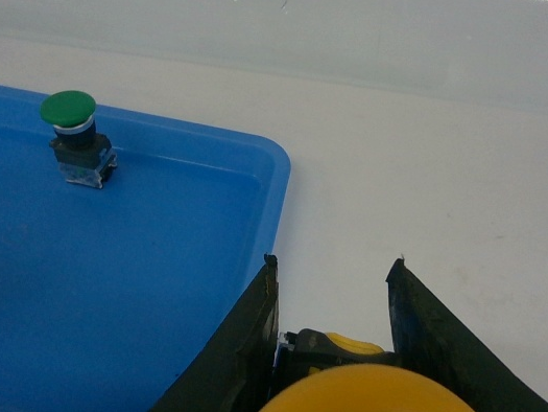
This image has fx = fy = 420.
Is the green button's width under 0.07 m?
[a] No
[b] Yes
[b]
How far does the green button lie from the point of view of this shot?
[a] 0.431 m
[b] 0.623 m
[c] 0.298 m
[c]
